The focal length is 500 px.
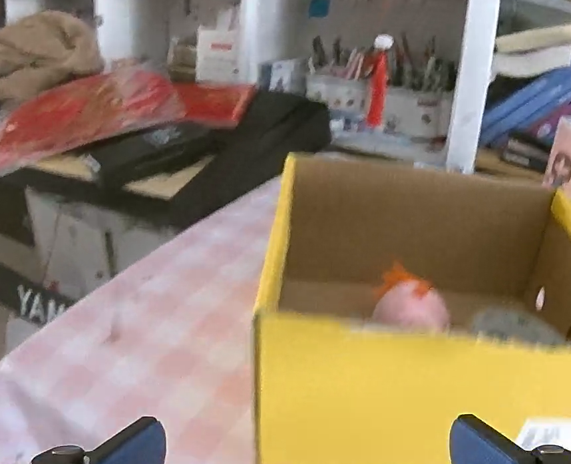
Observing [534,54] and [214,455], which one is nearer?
[214,455]

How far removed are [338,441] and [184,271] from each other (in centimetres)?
25.3

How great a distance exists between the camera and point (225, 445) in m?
0.286

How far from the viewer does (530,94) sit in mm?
686

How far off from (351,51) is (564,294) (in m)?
0.705

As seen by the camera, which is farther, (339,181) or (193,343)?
(339,181)

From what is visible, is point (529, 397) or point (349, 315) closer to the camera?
point (529, 397)

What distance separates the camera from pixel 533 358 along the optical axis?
8.61 inches

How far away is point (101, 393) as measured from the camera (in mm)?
318

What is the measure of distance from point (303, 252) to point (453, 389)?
22.5 cm

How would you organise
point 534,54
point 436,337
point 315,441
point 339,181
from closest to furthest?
point 436,337
point 315,441
point 339,181
point 534,54

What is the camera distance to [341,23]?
996 millimetres

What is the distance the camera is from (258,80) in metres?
0.934

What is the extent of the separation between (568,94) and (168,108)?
620 millimetres

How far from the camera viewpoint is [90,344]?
0.361 metres

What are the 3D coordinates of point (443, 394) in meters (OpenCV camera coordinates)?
(0.079, 0.080, 0.230)

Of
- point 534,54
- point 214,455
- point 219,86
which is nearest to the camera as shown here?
point 214,455

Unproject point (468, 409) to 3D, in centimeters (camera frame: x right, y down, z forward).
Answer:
(9.6, 9.1, 23.6)

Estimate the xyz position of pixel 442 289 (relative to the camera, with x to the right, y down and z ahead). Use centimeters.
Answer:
(14.7, 5.2, 44.8)

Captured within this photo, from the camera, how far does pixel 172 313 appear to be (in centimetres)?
40.1

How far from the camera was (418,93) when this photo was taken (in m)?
0.851

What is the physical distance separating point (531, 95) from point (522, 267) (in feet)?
1.287

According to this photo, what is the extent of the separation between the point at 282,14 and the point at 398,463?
0.891 m
